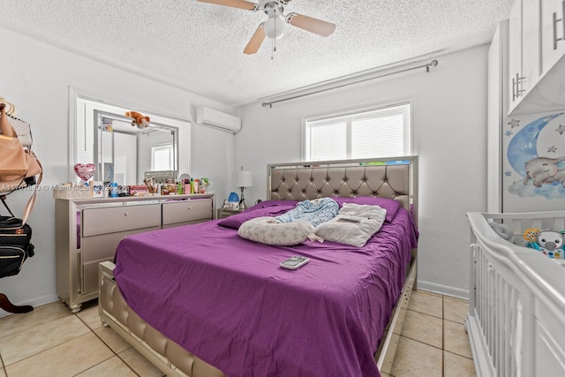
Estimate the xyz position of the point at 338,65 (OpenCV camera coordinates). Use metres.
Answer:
(0.60, -1.31, 2.66)

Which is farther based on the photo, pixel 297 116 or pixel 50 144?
pixel 297 116

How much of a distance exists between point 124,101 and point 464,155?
359 centimetres

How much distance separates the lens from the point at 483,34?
2.13 m

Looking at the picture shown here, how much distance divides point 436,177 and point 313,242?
1.72 meters

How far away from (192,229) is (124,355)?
88 centimetres

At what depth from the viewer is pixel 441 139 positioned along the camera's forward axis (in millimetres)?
2471

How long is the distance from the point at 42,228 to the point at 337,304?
278cm

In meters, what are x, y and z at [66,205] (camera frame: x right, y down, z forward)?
(-1.83, 0.14, 2.11)

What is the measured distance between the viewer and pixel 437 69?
249 cm

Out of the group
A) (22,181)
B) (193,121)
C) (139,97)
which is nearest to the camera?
(22,181)

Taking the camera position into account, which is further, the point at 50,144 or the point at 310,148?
the point at 310,148

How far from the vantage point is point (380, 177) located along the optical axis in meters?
2.61

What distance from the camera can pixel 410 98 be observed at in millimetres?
2627

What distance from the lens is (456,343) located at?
5.59 ft

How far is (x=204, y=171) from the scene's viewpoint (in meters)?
3.67

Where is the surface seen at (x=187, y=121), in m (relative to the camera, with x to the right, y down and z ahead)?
(-1.30, -0.92, 3.42)

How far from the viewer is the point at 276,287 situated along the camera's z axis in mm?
917

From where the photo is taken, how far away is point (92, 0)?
174 centimetres

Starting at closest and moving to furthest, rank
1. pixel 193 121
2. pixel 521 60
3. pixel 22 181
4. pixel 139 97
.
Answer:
pixel 521 60, pixel 22 181, pixel 139 97, pixel 193 121

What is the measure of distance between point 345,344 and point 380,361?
0.40 meters

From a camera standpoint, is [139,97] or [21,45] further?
[139,97]

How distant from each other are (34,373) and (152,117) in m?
2.56
